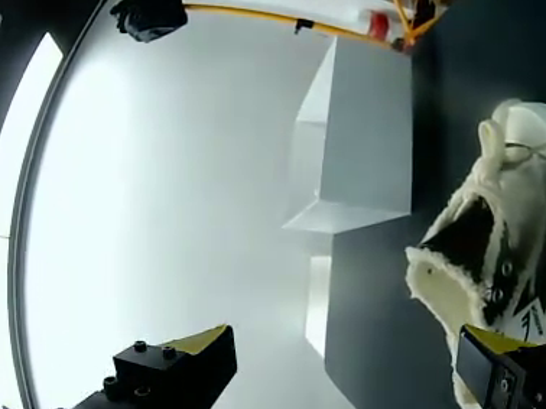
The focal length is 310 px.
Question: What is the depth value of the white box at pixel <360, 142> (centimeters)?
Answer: It's roughly 41.5 centimeters from the lens.

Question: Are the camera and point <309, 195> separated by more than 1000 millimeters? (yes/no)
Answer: No.

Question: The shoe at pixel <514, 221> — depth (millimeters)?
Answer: Its depth is about 142 millimeters.

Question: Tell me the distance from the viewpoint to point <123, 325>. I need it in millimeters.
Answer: It's roughly 1459 millimeters from the lens.

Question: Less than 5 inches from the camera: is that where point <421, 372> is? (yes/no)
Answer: No.

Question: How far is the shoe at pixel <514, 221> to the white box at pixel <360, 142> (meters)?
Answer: I'd say 0.292 meters.

